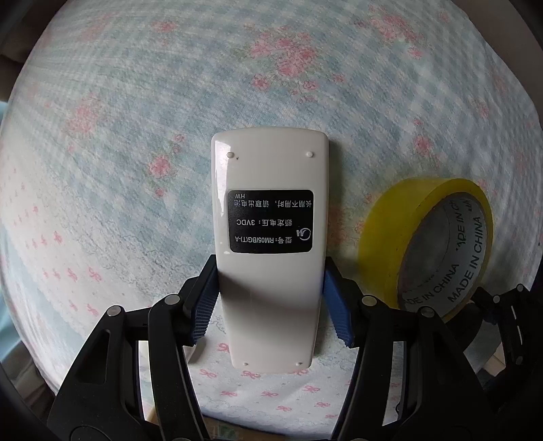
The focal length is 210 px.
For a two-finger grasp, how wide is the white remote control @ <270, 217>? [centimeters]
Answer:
5.4 cm
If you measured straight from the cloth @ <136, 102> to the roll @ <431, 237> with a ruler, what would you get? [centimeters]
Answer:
22.4 cm
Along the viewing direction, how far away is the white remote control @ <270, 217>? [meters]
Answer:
0.096 m
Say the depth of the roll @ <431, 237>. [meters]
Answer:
0.117 m
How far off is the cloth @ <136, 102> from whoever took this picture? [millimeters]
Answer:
103 mm
